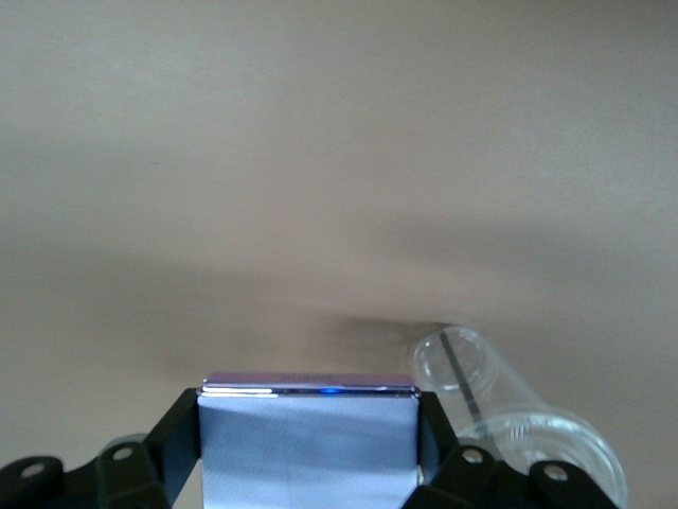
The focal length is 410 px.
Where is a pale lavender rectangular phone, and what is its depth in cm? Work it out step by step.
Pixel: (292, 440)
Edge pixels: (201, 441), (415, 441)
Apparent size = 415 − 201 = 214 px
Actual size ≈ 7.2 cm
Depth = focal length × actual size / apparent size = 410 × 7.2 / 214 = 13.8 cm
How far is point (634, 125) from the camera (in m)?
0.283
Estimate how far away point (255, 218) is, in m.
0.302
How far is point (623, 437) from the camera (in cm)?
34.2
